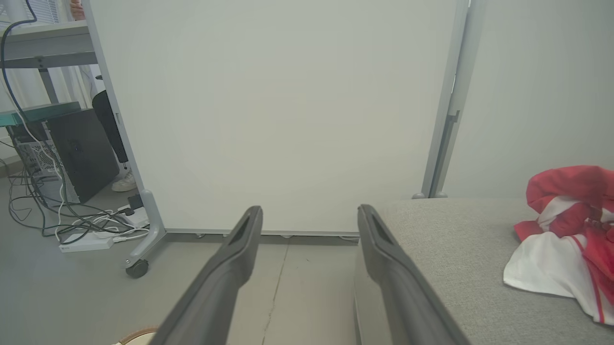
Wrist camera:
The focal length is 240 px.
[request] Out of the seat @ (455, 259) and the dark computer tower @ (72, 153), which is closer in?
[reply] Pretty sure it's the seat.
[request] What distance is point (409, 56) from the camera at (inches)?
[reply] It's 24.9 inches away.
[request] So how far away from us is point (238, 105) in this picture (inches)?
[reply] It's 27.8 inches away.
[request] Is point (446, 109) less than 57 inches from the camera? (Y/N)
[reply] Y.
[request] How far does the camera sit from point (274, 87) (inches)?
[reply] Close to 26.8 inches.
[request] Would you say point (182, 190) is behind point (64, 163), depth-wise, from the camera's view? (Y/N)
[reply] N.
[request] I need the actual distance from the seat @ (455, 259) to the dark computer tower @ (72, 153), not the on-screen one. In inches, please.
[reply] Just about 70.9 inches.
